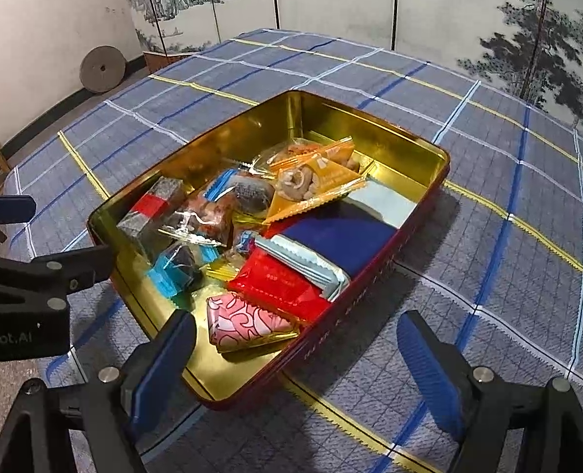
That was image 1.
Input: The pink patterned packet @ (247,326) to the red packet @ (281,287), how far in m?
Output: 0.029
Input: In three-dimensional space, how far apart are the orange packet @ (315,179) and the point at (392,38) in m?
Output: 1.021
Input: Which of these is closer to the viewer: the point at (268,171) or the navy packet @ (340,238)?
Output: navy packet @ (340,238)
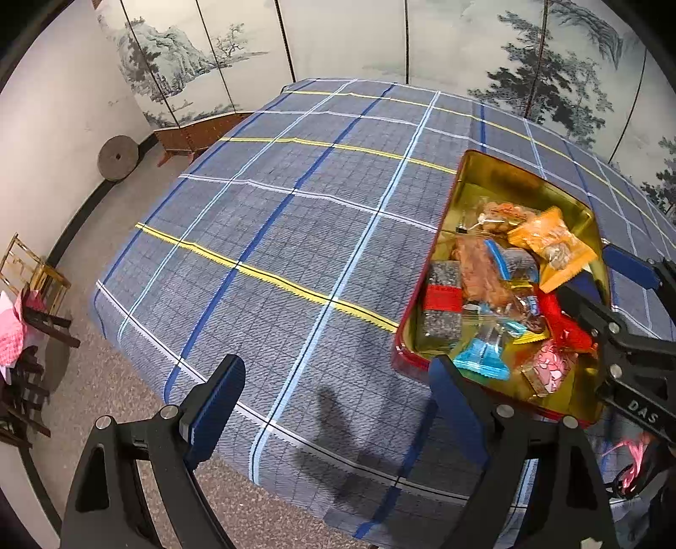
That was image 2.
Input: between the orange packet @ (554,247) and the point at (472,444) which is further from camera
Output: orange packet @ (554,247)
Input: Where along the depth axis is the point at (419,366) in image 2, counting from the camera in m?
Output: 0.143
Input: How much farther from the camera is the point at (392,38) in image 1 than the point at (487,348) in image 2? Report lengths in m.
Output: 0.712
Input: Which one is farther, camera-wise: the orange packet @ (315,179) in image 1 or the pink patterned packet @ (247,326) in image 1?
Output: orange packet
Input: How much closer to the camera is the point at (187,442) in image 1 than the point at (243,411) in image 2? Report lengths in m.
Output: 0.033
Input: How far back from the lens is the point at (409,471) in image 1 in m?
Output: 0.119
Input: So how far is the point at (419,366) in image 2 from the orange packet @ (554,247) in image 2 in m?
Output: 0.149
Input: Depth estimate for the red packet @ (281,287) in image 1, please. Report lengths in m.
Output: 0.164
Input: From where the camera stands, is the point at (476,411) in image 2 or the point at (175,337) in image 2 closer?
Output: point at (476,411) in image 2
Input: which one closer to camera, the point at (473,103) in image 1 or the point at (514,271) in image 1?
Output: point at (514,271) in image 1
